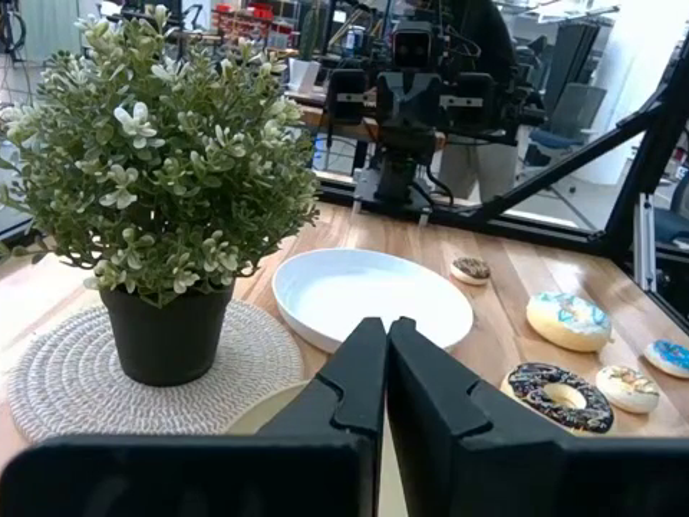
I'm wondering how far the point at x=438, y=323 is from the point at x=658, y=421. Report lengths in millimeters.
roughly 199 mm

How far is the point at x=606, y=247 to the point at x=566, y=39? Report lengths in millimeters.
roughly 3692 mm

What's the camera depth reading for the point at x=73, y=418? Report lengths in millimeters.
roughly 283 mm

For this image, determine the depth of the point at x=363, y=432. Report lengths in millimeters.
roughly 57 mm

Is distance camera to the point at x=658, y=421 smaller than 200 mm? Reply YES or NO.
NO

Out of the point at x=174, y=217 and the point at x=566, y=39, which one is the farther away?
the point at x=566, y=39

